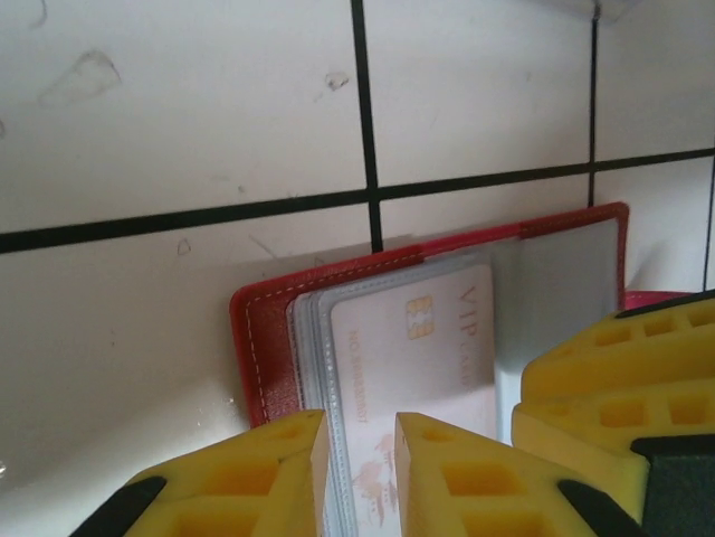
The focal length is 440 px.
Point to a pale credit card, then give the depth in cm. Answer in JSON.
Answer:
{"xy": [413, 358], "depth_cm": 12.6}

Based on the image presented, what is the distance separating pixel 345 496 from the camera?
12.2 centimetres

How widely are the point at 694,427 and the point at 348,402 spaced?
0.247ft

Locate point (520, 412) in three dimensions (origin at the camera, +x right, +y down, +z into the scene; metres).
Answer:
(0.044, 0.038, 0.117)

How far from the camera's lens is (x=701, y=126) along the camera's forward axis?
20.6cm

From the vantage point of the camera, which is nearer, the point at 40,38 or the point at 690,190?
the point at 40,38

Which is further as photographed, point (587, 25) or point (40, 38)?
point (587, 25)

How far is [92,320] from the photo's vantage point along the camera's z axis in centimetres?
9.4

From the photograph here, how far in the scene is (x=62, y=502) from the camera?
96 millimetres

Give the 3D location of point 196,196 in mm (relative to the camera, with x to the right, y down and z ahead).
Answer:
(-36, -17, 100)

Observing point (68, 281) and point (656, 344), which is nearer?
point (68, 281)

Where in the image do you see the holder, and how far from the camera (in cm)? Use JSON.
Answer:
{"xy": [268, 347], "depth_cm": 10.7}

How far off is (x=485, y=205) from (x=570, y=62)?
0.06 meters

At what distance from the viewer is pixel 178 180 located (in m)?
0.10

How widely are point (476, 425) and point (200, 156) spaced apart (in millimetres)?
116

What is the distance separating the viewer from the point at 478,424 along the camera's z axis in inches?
5.71

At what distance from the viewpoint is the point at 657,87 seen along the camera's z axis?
18.4 cm

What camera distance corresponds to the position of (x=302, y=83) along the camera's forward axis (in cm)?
10.9

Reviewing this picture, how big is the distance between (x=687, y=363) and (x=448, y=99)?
3.80 inches
